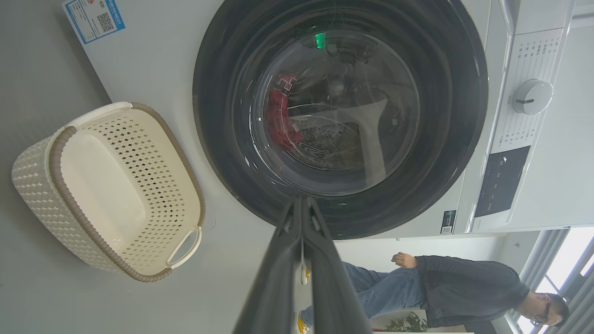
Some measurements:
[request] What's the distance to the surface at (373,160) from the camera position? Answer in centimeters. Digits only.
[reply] 44.8
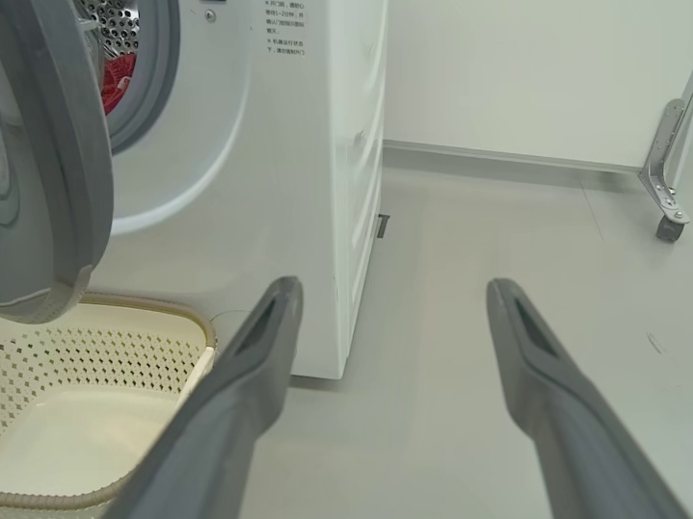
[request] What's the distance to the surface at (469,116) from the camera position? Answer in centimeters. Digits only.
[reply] 98.5
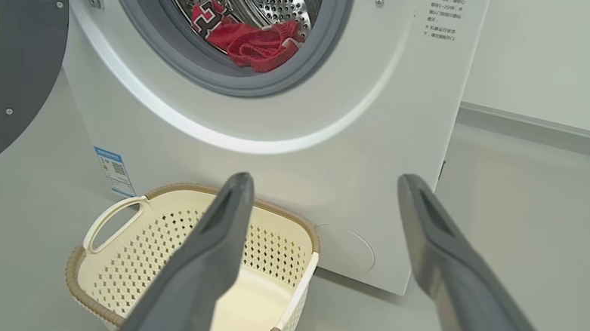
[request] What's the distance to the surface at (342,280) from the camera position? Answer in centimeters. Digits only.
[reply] 60.7
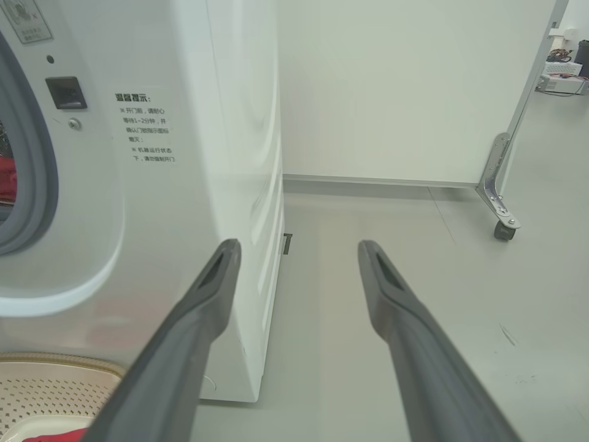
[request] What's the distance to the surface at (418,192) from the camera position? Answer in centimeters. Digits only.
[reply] 99.0
